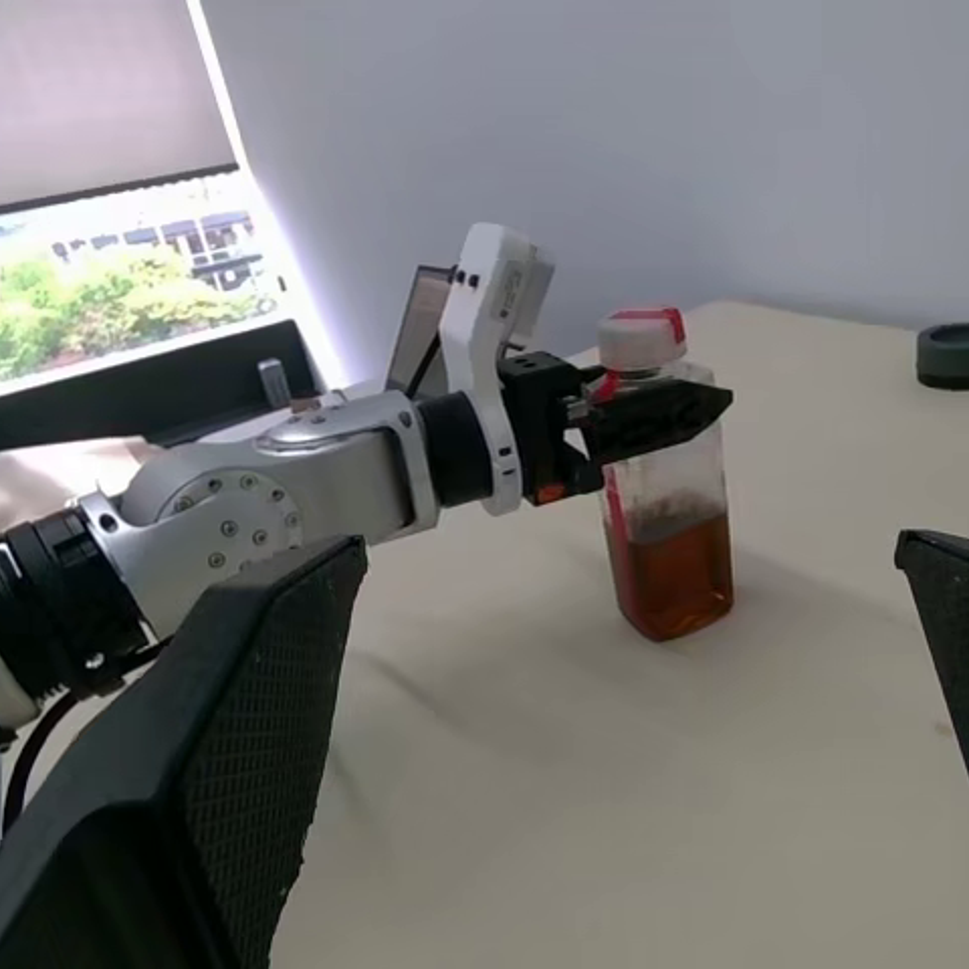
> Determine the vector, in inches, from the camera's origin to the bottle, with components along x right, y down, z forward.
(2.0, 0.3, 14.4)
